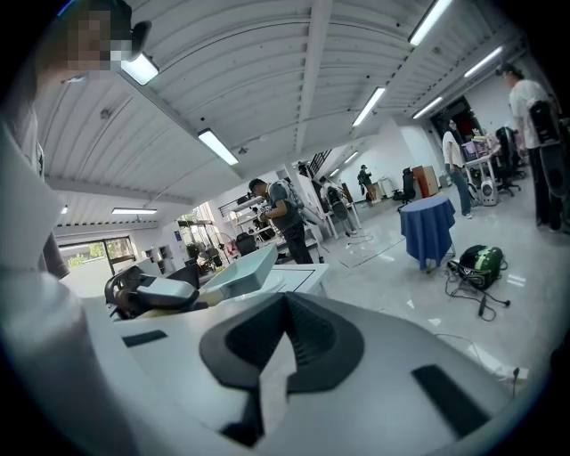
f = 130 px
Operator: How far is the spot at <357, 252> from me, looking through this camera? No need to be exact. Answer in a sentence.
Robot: In this image, the depth of the spot at <357, 252> is roughly 215cm.
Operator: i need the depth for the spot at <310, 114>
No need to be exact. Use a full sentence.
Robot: The distance from the camera to the spot at <310, 114> comes out to 233cm.
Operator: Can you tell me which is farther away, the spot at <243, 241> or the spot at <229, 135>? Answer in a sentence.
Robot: Of the spot at <243, 241> and the spot at <229, 135>, the one farther from the camera is the spot at <243, 241>.
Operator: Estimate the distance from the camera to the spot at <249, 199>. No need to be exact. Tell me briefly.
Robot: The depth of the spot at <249, 199> is 365cm.
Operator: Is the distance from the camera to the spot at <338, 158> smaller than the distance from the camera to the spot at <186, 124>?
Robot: Nope
